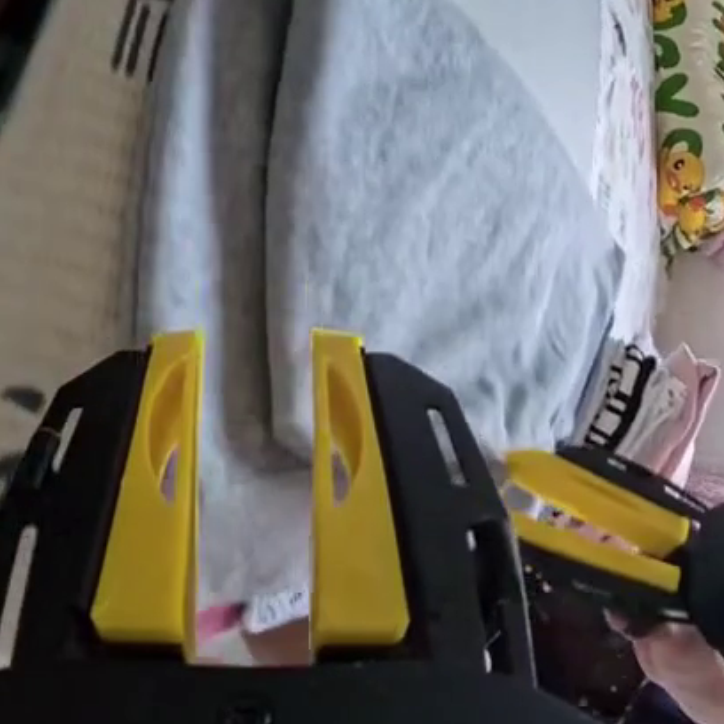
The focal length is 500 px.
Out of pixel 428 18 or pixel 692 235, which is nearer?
pixel 428 18

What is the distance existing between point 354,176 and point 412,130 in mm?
59

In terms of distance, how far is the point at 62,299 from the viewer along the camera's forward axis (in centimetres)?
18.0

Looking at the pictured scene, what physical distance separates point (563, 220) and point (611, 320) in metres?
0.350

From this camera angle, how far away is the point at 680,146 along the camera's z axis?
4.178 feet

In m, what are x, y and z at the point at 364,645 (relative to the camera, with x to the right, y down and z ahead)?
(0.002, 0.040, 0.065)

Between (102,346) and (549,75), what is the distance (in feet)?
1.876

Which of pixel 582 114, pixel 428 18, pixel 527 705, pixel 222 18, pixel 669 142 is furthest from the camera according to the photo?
pixel 669 142

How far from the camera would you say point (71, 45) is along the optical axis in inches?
6.95

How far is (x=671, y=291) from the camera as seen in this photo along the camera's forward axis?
1857mm

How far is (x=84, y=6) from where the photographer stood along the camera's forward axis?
17.7cm

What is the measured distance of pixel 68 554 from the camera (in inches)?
2.48

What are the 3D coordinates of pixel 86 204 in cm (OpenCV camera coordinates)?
(-11.4, -6.6, 18.0)

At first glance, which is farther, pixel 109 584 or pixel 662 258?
pixel 662 258

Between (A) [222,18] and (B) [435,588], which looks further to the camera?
(A) [222,18]

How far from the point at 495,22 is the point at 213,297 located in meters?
0.402

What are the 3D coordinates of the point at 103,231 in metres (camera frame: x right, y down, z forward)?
(-0.105, -0.054, 0.182)

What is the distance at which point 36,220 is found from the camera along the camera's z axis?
0.177 m

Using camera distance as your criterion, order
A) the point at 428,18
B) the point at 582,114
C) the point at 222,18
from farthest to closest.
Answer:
the point at 582,114 > the point at 428,18 > the point at 222,18

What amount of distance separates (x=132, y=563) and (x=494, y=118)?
347mm

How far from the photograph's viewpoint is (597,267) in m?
0.610

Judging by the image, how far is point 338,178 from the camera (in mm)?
218

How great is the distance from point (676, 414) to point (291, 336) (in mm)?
730
